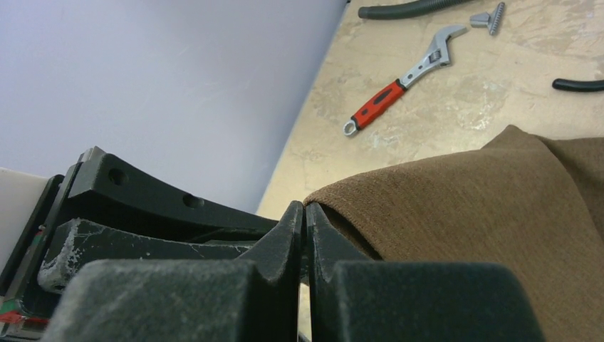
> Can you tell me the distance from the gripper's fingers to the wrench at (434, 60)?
~44.6 cm
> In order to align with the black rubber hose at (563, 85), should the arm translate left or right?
Right
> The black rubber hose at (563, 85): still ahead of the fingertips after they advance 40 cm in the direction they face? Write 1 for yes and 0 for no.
0
